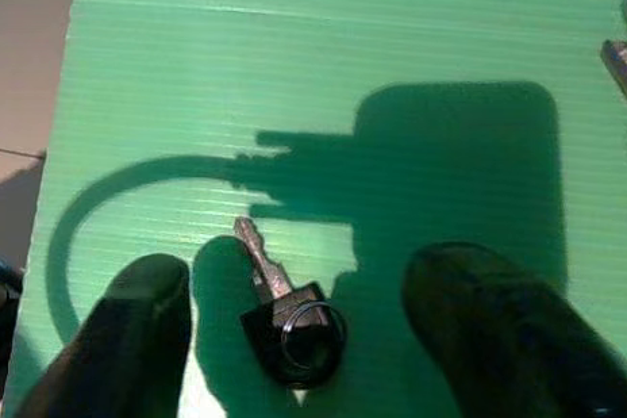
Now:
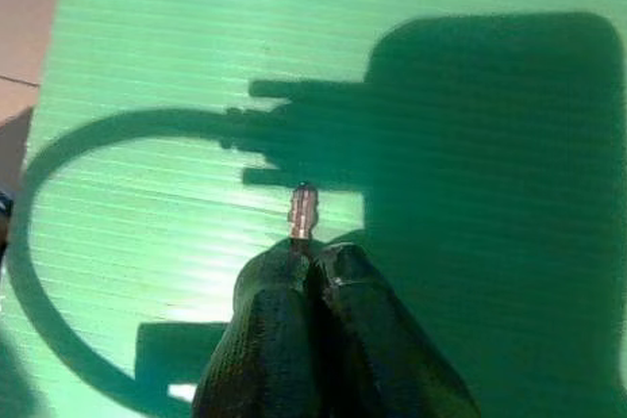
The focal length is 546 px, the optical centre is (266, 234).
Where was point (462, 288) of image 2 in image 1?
hidden
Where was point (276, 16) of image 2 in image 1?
[247, 94]
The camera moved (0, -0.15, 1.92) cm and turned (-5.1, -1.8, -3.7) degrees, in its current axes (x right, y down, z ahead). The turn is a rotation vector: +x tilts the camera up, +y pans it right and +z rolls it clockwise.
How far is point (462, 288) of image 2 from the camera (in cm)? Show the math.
In image 1: hidden, so can't triangulate
Estimated depth ≈ 10.7 cm
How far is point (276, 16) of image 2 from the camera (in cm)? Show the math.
In image 1: (247, 94)
Lens distortion: small
Corrected for the turn = (247, 94) rotated by (5.1, 1.8, 3.7) degrees = (275, 41)
Shift in y = 41 − 16 = 25 px
Pixels from centre = 41 − 234 = -193 px
Depth = (focal length × move down − pixels from centre × move ahead) / shift = (546 × (-0.15) − (-193) × 1.92) / 25 = (-81.9 − (-370.56)) / 25 = 288.66 / 25 = 11.5 cm
